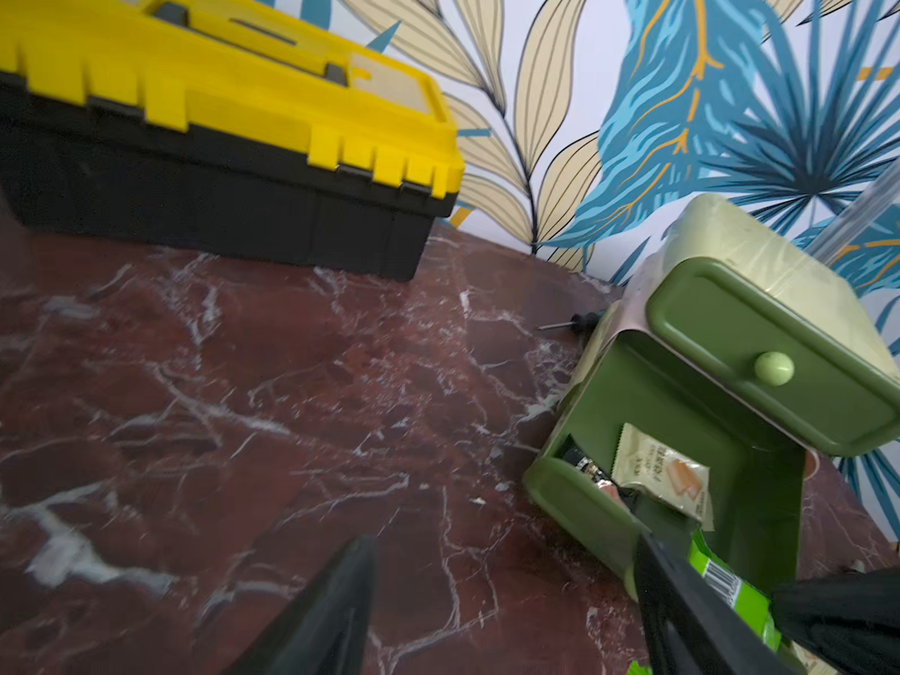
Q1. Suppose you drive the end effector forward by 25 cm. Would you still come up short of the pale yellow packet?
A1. nope

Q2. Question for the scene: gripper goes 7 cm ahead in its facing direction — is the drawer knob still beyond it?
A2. yep

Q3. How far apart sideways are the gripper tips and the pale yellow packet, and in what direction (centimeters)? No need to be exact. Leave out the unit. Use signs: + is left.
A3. -13

